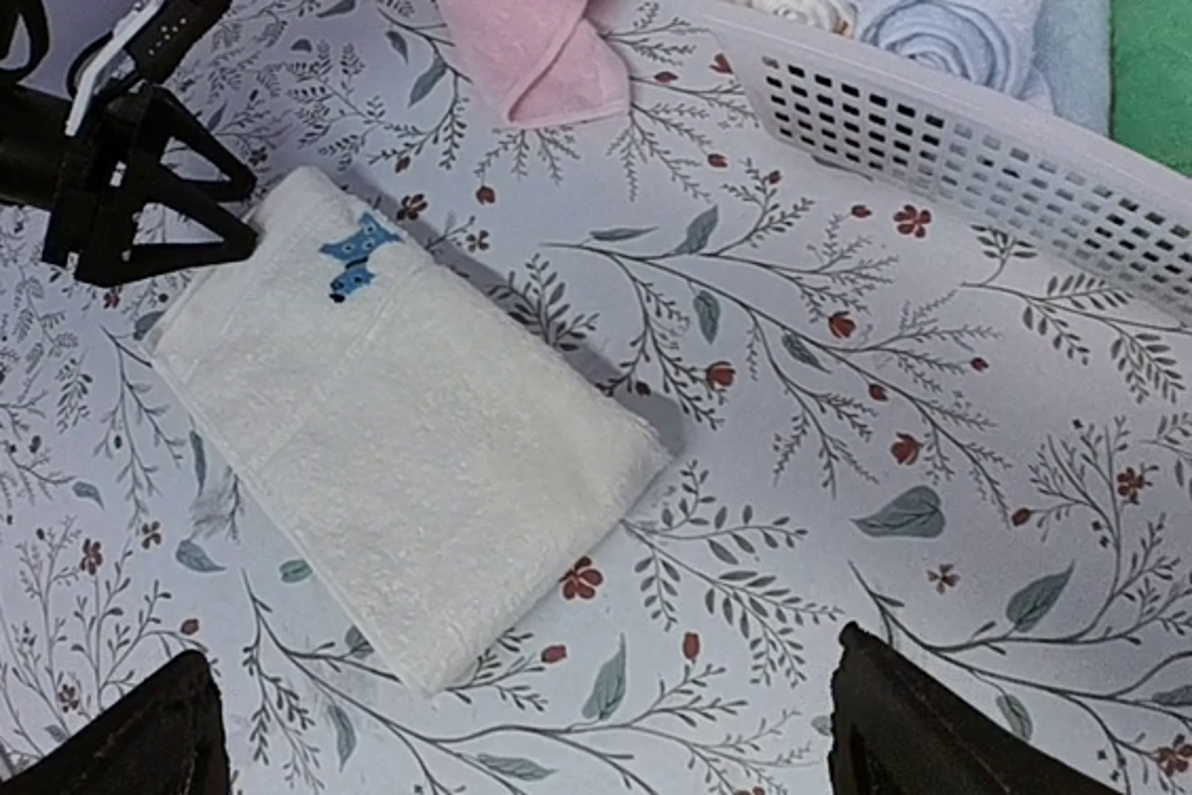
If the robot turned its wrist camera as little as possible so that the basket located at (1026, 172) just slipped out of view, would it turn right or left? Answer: left
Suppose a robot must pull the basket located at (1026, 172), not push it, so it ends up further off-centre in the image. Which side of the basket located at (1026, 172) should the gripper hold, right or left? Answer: right
